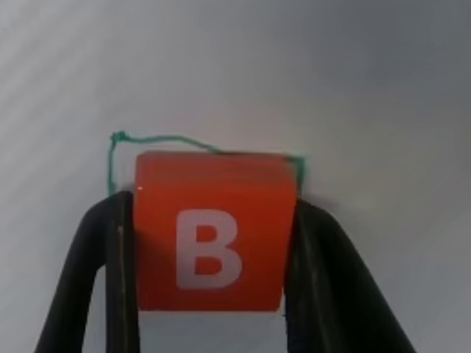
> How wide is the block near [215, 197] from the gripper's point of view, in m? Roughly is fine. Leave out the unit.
0.03
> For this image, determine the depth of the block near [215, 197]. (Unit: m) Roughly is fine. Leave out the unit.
0.11
